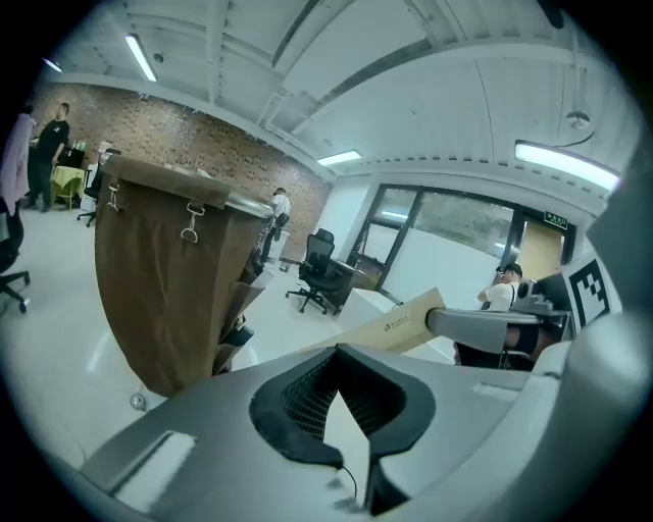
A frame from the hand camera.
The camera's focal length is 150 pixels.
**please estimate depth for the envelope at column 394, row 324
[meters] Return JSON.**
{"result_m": 0.149}

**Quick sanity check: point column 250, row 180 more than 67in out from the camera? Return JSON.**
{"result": true}

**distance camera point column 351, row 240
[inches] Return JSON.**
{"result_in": 119.9}

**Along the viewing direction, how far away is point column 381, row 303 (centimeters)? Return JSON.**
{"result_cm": 187.4}

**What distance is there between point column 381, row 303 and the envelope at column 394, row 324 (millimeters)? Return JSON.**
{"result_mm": 1883}

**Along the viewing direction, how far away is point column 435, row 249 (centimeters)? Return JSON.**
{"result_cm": 206.7}

